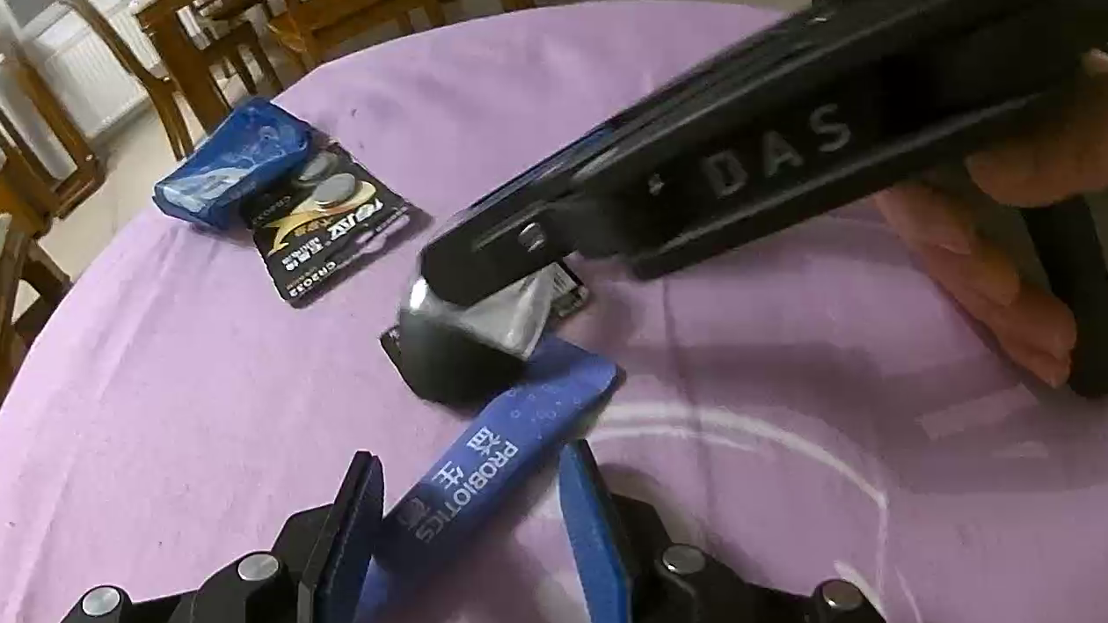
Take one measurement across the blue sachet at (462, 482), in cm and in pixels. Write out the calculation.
Actual size: about 2.0 cm
Edges: (439, 460), (495, 514)
Size in the image = sqrt((495 - 439)^2 + (514 - 460)^2) = 78 px
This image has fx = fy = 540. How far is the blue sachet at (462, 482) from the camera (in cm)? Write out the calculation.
Depth = focal length * actual size / size in the image = 540 * 2.0 / 78 = 13.8 cm
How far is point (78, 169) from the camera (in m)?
2.435
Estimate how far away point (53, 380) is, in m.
0.212
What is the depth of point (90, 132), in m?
2.578
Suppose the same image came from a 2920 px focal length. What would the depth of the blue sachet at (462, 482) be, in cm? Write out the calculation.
Depth = focal length * actual size / size in the image = 2920 * 2.0 / 78 = 74.9 cm
